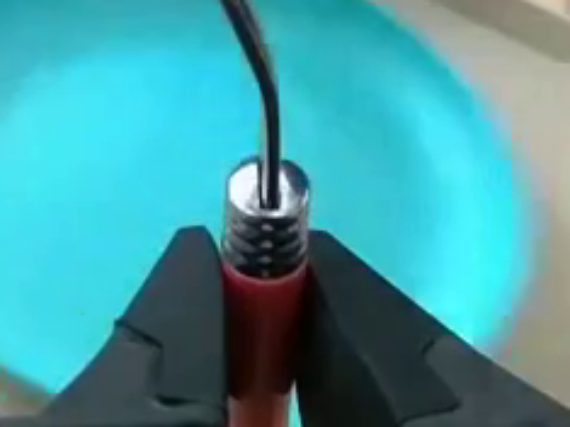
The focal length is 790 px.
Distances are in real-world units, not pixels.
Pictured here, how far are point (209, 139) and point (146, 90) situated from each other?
3.6 cm

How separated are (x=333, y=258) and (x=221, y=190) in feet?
0.741

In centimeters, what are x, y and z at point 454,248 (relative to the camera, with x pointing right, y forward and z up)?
(6.7, 32.4, -1.3)

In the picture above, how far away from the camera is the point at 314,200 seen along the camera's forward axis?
0.329m

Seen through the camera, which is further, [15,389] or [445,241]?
[445,241]

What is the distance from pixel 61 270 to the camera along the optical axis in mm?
272

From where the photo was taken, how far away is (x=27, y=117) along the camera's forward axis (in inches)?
12.24

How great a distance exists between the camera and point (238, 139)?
1.107 ft

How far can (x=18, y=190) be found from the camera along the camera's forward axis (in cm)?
28.9

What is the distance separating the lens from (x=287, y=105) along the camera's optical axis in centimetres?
35.8

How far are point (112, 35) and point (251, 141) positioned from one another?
78 mm

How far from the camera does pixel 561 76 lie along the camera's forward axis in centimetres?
44.8

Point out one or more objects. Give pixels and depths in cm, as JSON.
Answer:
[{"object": "fork", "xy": [265, 258], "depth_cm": 8.9}]

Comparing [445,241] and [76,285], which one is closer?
[76,285]

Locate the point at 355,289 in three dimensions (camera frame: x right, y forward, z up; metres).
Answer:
(0.007, 0.088, -0.008)

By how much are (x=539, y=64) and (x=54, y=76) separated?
27.3 centimetres

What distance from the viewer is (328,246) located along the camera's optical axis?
10.1cm

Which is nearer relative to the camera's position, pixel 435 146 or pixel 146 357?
pixel 146 357
